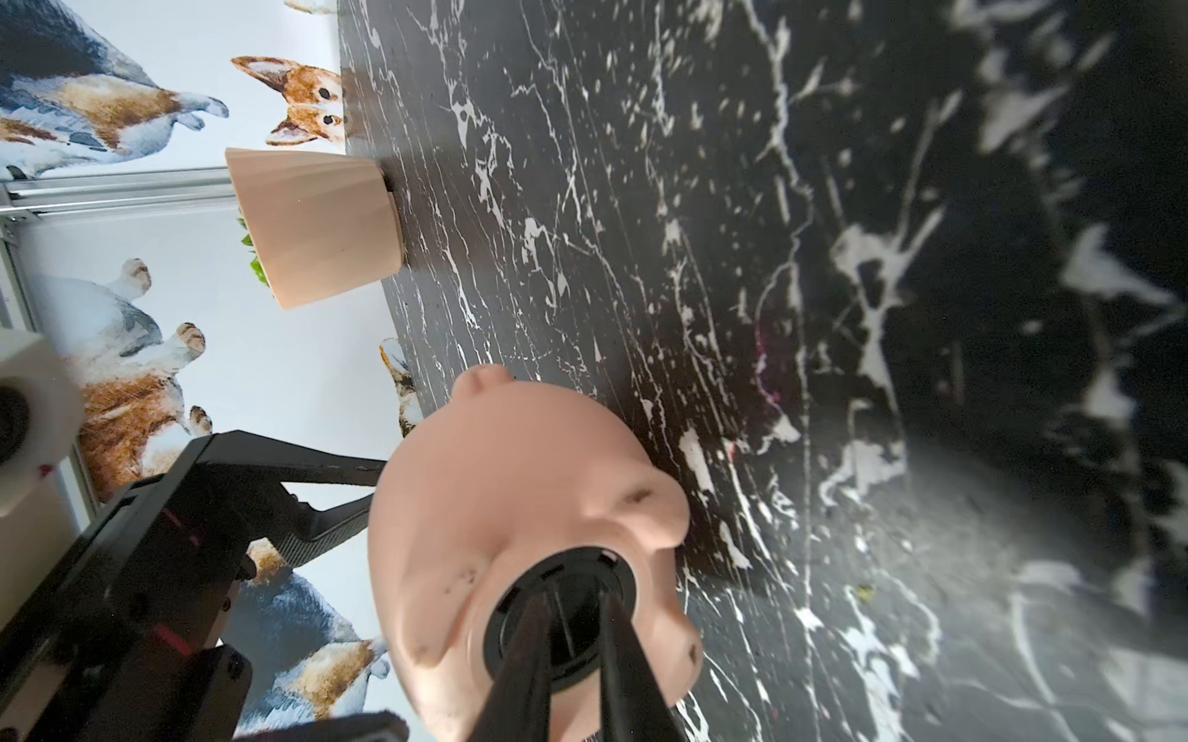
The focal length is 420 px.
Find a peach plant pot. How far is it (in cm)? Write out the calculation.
Pixel: (315, 199)
Edges: (249, 232), (385, 187)
Apparent span = sqrt((385 - 249)**2 + (232 - 187)**2) = 143 px
True span ~ 12.0 cm
Distance = focal length * true span / apparent span = 420 * 12.0 / 143 = 35.2 cm
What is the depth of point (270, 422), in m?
0.611
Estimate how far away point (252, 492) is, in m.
0.156
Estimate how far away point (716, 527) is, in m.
0.137
